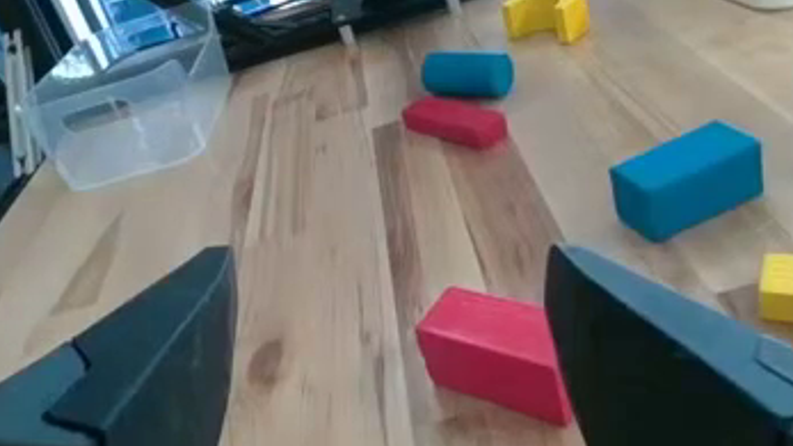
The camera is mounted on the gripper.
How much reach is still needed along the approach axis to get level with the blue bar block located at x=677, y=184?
20.9 cm.
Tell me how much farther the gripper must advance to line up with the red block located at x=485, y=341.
14.1 cm.
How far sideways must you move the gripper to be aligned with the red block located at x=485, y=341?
Right by 4.8 cm.
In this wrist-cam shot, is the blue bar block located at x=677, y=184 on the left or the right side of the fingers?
Right.
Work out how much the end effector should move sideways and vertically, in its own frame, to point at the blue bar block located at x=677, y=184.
Right by 14.4 cm and down by 7.5 cm.
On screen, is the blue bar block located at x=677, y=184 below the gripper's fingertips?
No.
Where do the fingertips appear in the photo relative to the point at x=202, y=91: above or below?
Below.
